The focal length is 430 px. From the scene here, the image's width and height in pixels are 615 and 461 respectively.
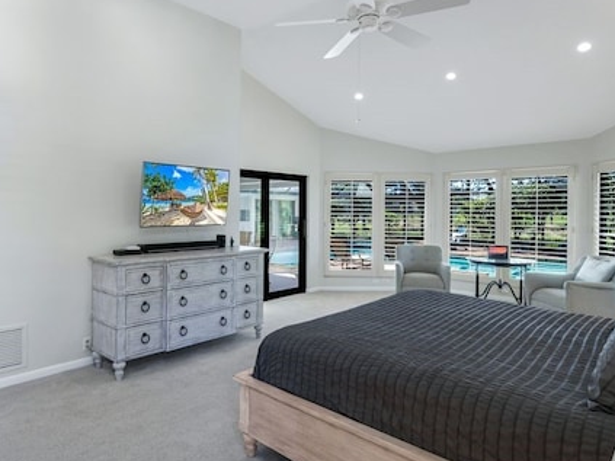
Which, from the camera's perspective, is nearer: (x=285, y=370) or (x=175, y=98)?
(x=285, y=370)

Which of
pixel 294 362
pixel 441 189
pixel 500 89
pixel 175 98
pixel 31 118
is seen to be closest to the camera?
pixel 294 362

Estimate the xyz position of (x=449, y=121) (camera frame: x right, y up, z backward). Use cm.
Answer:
(198, 153, -615)

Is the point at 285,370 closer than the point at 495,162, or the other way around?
the point at 285,370

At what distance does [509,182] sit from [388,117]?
2.18 m

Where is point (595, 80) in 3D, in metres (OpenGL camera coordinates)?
(3.05, 1.60, -4.78)

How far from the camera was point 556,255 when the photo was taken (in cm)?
644

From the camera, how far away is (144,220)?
156 inches

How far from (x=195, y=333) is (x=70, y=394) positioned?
1146 mm

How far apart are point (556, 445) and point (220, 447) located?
181cm

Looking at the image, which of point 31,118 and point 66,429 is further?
point 31,118

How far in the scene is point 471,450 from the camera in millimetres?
1703

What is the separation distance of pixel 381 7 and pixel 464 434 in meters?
2.60

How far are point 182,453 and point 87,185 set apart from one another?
244 cm

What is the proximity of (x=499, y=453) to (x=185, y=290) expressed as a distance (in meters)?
2.92

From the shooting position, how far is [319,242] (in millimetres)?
7411

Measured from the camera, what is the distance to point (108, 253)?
12.7 ft

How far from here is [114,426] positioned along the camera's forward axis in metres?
2.76

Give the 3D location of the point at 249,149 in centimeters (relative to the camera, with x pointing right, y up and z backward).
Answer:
(-86, 119, -621)

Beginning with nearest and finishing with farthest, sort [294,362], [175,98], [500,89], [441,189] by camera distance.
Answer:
1. [294,362]
2. [175,98]
3. [500,89]
4. [441,189]

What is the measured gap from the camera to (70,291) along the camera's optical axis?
3669 millimetres

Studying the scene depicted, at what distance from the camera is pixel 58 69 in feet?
11.4

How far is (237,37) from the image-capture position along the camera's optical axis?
491cm
